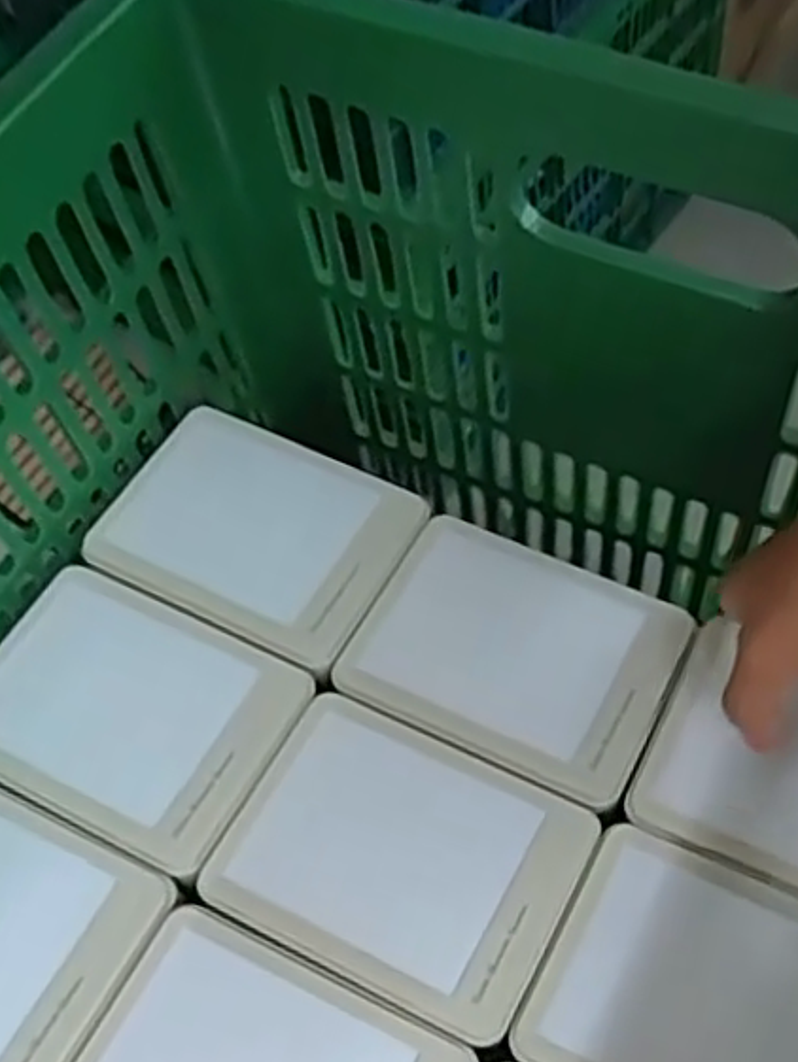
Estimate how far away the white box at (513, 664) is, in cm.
48.7
